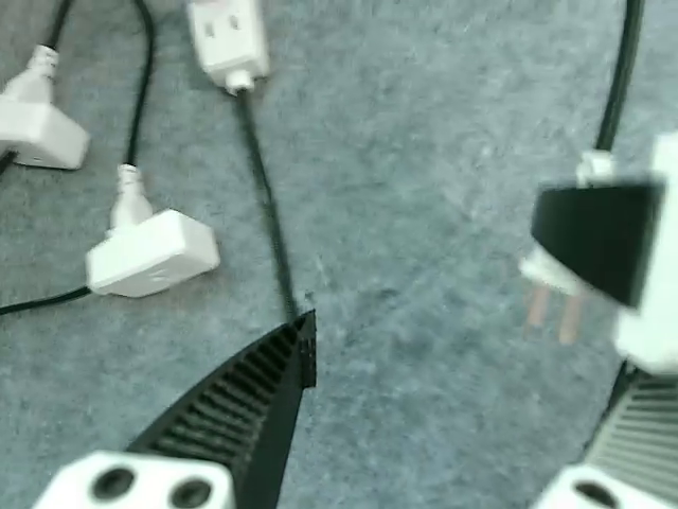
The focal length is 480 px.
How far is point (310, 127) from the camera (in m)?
0.199
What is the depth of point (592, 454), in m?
0.079
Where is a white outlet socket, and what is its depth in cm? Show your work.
Position in the image: (228, 36)
Endpoints: (195, 50), (266, 37)
Apparent size = √((266 - 195)² + (50 - 37)²) = 72 px
Physical size ≈ 3.0 cm
Distance from the camera = focal length × physical size / apparent size = 480 × 3.0 / 72 = 20.0 cm
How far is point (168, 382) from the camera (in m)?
0.203
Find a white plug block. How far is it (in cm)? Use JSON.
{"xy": [154, 251], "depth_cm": 18.4}
